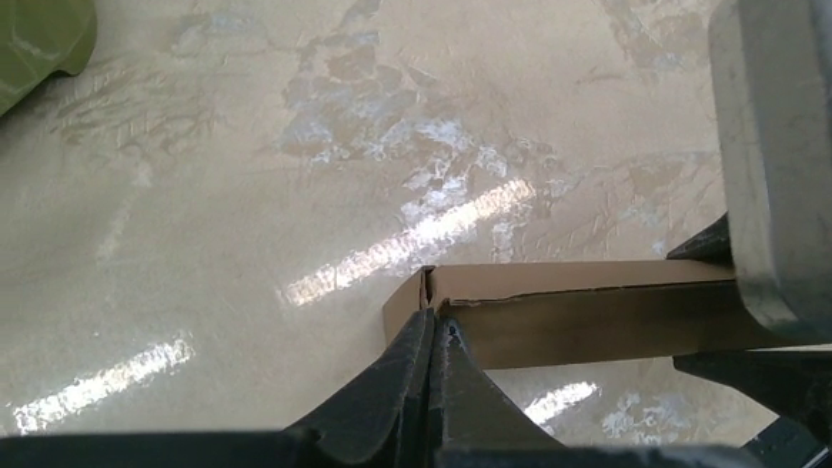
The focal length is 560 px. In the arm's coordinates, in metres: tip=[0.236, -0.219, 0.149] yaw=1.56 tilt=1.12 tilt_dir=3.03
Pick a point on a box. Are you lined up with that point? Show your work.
Box: pixel (524, 314)
Going straight down, the gripper lands at: (389, 357)
Error right in the image ~ 0.026 m
Error up in the image ~ 0.005 m
Image right, in the arm's axes = (cos(yaw), sin(yaw)) = (cos(1.56), sin(1.56)) = (0.011, 1.000)
Image up, in the arm's axes = (-sin(yaw), cos(yaw)) = (-1.000, 0.011)
Move = error right * image right + error up * image up = 0.026 * (0.011, 1.000) + 0.005 * (-1.000, 0.011) = (-0.005, 0.026) m
New position = tip + move = (0.236, -0.219) + (-0.005, 0.026) = (0.231, -0.193) m
Length of the move = sqrt((-0.005)**2 + 0.026**2) = 0.026 m
Lined up (within 0.02 m)? 0.026 >= 0.02, so no
